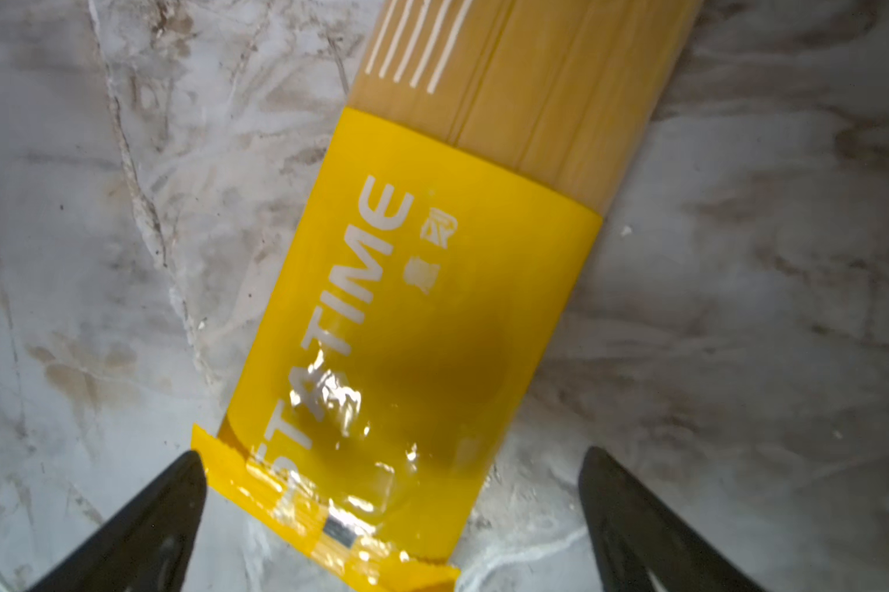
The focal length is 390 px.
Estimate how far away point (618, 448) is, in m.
0.123
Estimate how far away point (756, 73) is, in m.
0.113
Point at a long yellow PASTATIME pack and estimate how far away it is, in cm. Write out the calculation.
Pixel: (523, 49)
Opposite edges: (328, 152), (583, 260)
Size in pixels = √((583 − 328)² + (260 − 152)²) = 277 px
Physical size ≈ 8.2 cm
Depth = focal length × physical size ÷ size in pixels = 390 × 8.2 ÷ 277 = 11.5 cm
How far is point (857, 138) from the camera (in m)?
0.108
